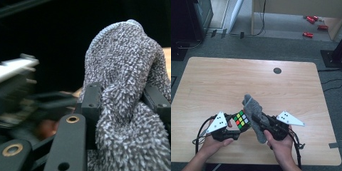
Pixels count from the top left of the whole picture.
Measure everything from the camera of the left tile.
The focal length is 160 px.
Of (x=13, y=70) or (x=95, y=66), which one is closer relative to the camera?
(x=95, y=66)

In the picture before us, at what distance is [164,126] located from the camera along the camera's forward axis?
70mm

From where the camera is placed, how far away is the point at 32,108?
201mm

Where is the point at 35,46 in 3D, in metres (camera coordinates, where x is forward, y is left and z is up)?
(0.820, 0.246, 0.196)

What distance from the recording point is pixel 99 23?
41.43 inches

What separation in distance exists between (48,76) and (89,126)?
2.678 ft

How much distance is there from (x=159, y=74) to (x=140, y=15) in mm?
1359

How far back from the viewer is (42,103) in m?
0.215

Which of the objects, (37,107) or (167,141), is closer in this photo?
(167,141)

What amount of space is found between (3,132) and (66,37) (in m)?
0.804

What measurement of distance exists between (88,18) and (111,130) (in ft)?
3.376

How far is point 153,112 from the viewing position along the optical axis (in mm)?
73

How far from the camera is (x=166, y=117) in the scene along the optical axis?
0.233 ft

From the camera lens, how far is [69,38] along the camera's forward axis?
36.36 inches

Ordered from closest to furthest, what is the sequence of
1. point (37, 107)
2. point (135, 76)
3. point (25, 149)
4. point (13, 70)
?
1. point (25, 149)
2. point (135, 76)
3. point (13, 70)
4. point (37, 107)

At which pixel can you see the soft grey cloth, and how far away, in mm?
(127, 71), 85 mm

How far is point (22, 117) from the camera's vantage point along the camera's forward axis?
18.7 cm

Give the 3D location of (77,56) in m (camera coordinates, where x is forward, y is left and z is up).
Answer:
(0.962, 0.042, 0.177)
